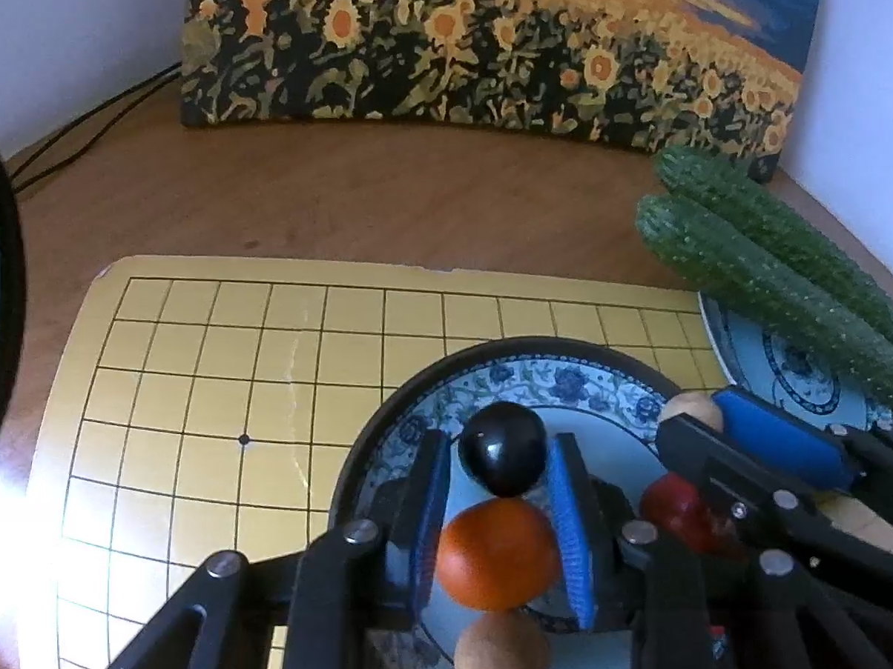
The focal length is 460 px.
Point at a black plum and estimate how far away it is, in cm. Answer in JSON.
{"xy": [503, 449], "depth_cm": 11.2}
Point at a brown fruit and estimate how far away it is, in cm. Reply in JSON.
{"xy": [501, 656], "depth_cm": 9.1}
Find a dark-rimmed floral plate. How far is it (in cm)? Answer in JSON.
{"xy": [575, 375], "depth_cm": 16.8}
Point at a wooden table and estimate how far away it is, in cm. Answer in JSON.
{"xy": [368, 193], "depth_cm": 22.0}
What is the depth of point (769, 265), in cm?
17.8
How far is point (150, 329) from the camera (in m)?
0.142
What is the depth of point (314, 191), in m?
0.211
